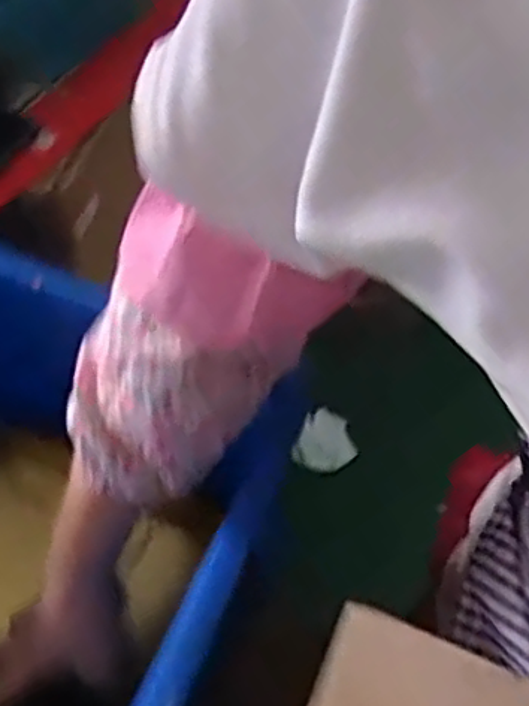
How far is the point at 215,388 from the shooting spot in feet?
1.358

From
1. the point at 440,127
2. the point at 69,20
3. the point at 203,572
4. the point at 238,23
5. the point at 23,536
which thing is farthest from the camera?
the point at 23,536

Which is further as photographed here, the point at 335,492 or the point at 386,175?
the point at 335,492

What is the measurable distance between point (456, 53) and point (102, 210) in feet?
1.568

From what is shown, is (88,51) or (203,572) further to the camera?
(88,51)

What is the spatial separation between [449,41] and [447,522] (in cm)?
52.2

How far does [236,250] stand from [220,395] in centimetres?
10.7

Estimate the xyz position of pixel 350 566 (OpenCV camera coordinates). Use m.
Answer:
(0.075, 0.188, 0.768)

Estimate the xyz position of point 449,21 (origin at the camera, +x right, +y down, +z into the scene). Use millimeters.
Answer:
(42, -75, 184)

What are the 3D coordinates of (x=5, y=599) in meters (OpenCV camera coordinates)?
(-0.211, 0.197, 0.685)

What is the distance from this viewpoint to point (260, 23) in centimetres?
23.1

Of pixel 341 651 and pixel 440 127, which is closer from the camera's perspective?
pixel 440 127

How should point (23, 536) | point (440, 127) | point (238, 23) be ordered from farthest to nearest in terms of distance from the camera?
point (23, 536), point (238, 23), point (440, 127)

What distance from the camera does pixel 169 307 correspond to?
0.373 m

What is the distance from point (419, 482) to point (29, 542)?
0.348m

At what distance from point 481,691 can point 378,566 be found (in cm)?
43.2

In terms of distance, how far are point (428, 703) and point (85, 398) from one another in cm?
22.4

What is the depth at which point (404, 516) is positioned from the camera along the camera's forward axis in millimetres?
776

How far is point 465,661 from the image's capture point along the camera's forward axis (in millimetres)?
351

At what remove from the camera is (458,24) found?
7.23 inches

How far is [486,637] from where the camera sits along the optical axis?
440 mm

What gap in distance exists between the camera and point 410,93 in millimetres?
198

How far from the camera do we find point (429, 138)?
7.96 inches
